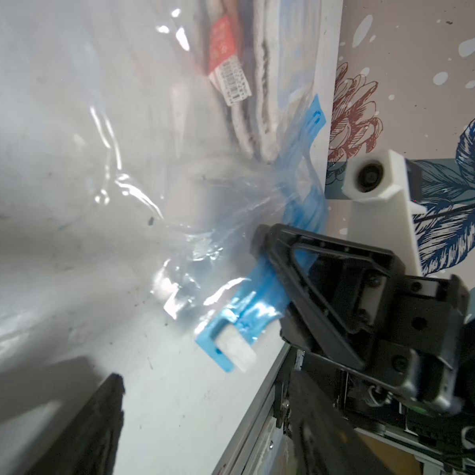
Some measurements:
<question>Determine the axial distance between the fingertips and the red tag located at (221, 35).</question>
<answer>roughly 3.8 in</answer>
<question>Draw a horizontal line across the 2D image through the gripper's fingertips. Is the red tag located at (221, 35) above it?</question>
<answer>yes</answer>
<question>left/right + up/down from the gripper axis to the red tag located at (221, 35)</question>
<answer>right: 0.3 in; up: 4.3 in</answer>
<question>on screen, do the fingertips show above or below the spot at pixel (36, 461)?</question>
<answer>above</answer>
